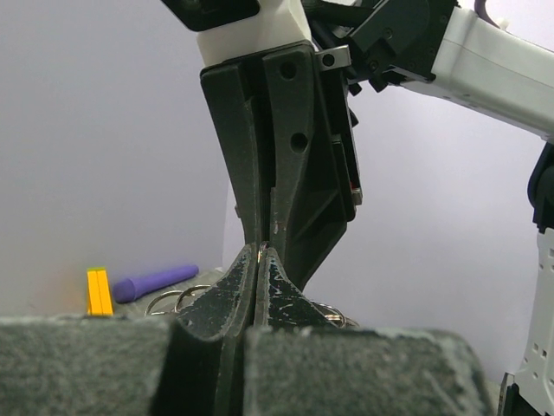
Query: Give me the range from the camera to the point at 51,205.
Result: about 642 mm
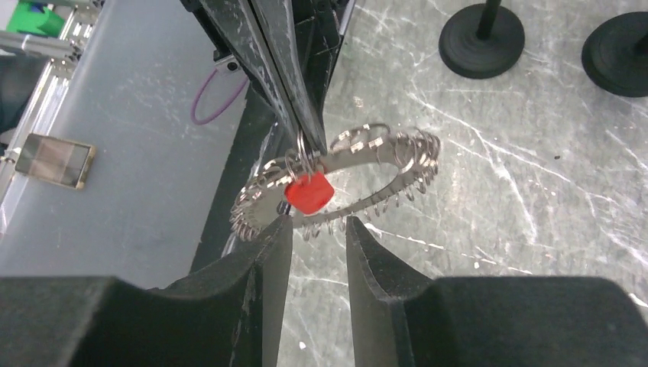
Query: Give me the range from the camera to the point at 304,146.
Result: about 152 mm
